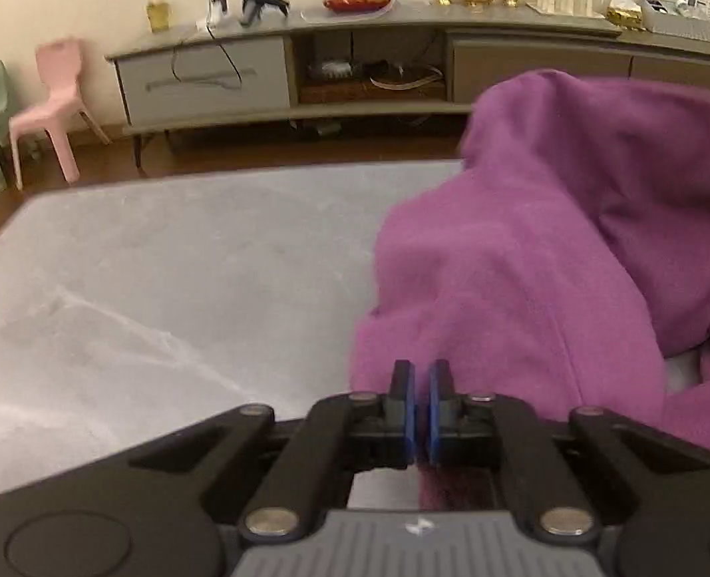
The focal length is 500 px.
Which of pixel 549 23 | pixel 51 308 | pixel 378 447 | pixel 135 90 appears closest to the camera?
pixel 378 447

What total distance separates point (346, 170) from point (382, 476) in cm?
34.5

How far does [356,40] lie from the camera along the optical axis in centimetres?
152.0

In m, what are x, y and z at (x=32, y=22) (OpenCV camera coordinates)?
(-1.453, -1.089, 1.575)

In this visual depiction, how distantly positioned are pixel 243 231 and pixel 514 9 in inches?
56.07

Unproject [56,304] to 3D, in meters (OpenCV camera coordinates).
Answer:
(-0.273, 0.019, 0.392)

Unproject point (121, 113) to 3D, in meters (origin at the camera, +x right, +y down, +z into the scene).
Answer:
(-1.021, -0.718, 1.857)

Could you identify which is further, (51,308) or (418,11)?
(418,11)

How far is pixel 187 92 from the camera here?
1.448 m

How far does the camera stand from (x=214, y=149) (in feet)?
5.562

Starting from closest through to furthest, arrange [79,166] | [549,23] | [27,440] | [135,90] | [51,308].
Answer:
[27,440] → [51,308] → [549,23] → [135,90] → [79,166]

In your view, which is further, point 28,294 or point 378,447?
point 28,294

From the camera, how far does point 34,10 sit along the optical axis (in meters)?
1.541

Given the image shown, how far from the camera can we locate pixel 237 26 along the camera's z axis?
1.388 m

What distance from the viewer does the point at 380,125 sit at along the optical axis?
1.675m

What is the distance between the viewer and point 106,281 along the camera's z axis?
0.410 metres

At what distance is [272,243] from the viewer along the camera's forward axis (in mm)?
426

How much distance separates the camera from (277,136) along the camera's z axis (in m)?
1.704

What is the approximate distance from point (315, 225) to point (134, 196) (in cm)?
24.0

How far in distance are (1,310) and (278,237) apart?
0.957ft

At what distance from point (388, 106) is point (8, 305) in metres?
1.255

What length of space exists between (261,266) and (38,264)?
263 mm

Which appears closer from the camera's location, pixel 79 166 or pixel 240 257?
pixel 240 257
